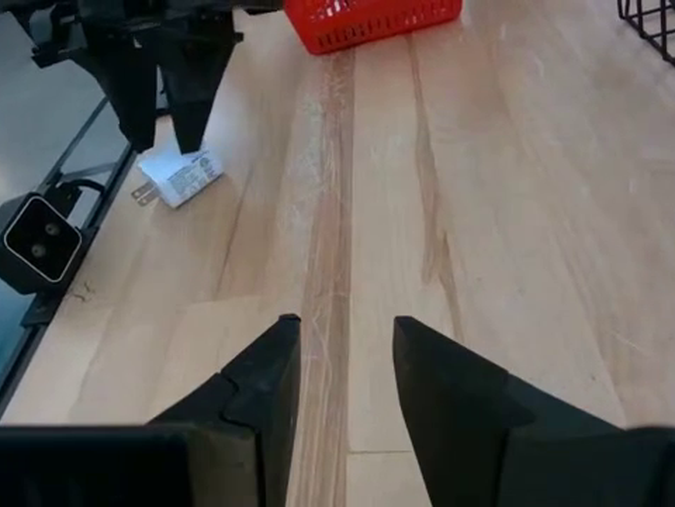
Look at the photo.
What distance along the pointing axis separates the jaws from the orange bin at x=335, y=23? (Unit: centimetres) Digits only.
31.1
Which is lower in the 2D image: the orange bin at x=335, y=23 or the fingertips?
the fingertips
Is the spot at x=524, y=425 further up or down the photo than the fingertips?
down
